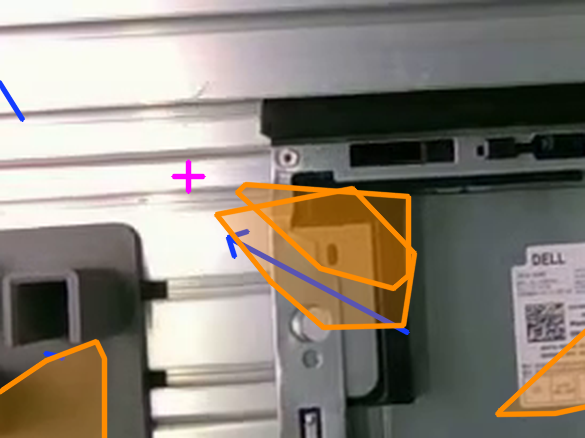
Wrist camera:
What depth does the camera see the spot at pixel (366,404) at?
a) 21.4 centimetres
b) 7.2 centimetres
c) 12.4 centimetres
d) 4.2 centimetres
a
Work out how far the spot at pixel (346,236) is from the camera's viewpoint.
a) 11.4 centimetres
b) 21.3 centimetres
b
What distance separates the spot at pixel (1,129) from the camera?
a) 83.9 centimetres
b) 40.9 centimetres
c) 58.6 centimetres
b
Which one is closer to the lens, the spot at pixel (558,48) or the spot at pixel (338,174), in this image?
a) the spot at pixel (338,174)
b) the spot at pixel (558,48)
a
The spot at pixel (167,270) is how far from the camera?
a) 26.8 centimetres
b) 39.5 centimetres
b
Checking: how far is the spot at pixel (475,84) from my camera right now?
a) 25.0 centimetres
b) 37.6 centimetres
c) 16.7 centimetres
b
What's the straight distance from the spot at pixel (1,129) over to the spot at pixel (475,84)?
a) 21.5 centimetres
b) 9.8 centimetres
a
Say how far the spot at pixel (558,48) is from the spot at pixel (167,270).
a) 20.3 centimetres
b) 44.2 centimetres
a
